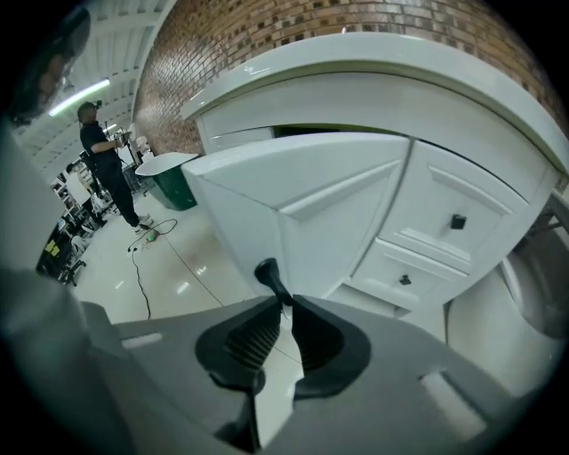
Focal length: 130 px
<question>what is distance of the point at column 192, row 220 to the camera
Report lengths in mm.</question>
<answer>It's roughly 1154 millimetres from the lens.</answer>
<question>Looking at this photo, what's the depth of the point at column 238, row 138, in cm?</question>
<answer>Somewhere near 34.0 centimetres.</answer>
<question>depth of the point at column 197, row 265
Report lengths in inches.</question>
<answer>Around 30.4 inches.</answer>
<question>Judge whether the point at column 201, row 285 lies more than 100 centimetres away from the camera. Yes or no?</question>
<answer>No.</answer>
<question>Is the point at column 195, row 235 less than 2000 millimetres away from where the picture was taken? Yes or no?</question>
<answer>Yes.</answer>
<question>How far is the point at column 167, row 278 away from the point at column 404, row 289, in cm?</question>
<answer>Close to 124.0 centimetres.</answer>
